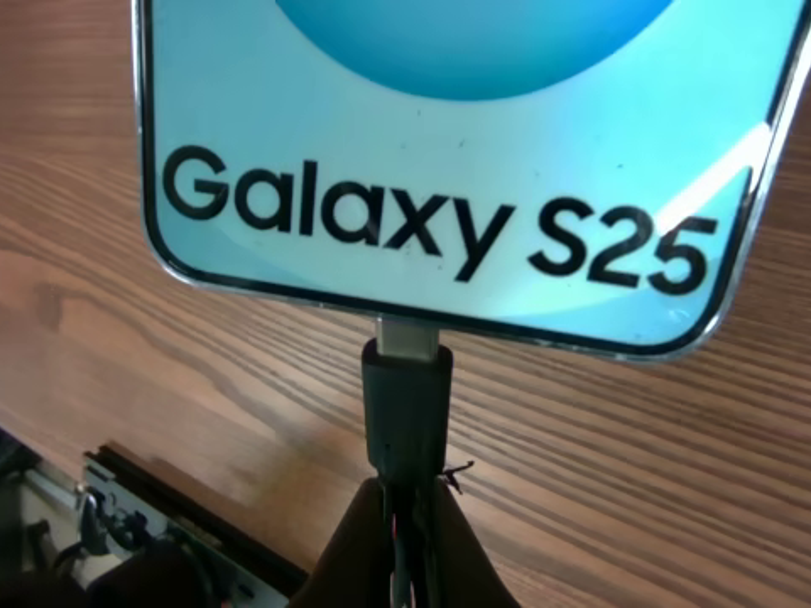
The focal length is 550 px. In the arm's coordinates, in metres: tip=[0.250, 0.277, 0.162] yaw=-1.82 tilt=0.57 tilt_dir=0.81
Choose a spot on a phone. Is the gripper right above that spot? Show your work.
Phone: at (472, 166)
Spot straight below the gripper: (597, 327)
Gap right in the picture: about 0.020 m (measured in the arm's xy plane; from this camera angle, the point appears left of the landing spot)
Gap up in the picture: about 0.055 m
Picture right, in the arm's axes = (cos(yaw), sin(yaw)) = (cos(-1.82), sin(-1.82)) = (-0.247, -0.969)
Picture up, in the arm's axes = (-sin(yaw), cos(yaw)) = (0.969, -0.247)
Move = gap right * picture right + gap up * picture up = 0.020 * (-0.247, -0.969) + 0.055 * (0.969, -0.247) = (0.048, -0.033) m
Target = tip + move = (0.250, 0.277) + (0.048, -0.033) = (0.298, 0.244) m
Distance to move = sqrt(0.048^2 + (-0.033)^2) = 0.058 m
Lined up (within 0.02 m)? 0.058 >= 0.02, so no
